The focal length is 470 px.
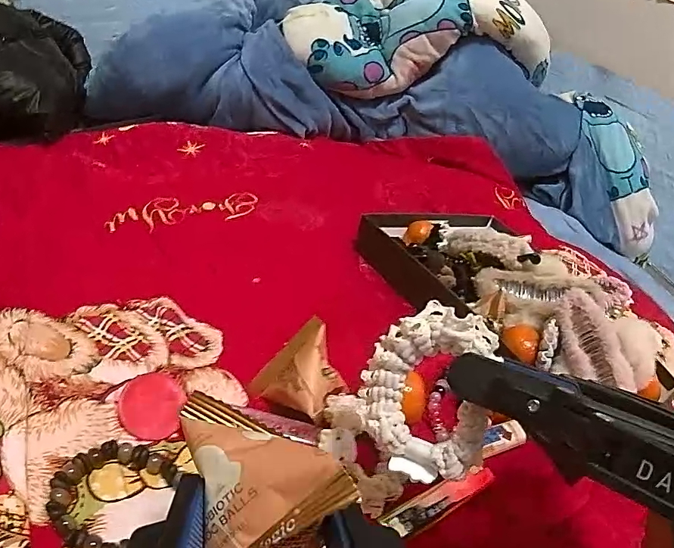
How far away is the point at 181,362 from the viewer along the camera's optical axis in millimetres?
278

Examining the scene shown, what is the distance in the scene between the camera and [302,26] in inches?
29.67

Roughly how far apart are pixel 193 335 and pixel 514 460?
0.768ft

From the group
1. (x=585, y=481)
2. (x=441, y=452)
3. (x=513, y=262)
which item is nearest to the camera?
(x=441, y=452)

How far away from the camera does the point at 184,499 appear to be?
0.093m

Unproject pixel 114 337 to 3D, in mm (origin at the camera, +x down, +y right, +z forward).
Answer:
(39, -147, 280)

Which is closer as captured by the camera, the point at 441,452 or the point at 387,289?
the point at 441,452

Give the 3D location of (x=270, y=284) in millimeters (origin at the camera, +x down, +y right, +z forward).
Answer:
(8, -55, 386)

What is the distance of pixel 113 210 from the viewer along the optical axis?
43.4 centimetres

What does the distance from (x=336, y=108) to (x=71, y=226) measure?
55.4 centimetres

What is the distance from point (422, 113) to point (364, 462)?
728 mm

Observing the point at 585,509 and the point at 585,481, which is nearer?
the point at 585,509

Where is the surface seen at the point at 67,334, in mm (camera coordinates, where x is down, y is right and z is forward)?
(35, -179, 270)

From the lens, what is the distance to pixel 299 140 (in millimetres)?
730

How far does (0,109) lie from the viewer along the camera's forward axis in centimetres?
49.8

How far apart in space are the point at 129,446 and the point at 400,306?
267 mm

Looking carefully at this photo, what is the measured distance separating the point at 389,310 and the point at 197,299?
16.3 centimetres

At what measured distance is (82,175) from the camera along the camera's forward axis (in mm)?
491

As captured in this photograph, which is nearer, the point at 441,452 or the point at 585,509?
the point at 441,452

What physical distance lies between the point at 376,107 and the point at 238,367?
686 mm

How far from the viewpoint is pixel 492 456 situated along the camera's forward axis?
27.1 centimetres

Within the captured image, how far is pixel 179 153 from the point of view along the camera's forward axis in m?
0.599

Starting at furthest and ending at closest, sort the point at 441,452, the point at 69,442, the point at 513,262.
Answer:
the point at 513,262, the point at 69,442, the point at 441,452
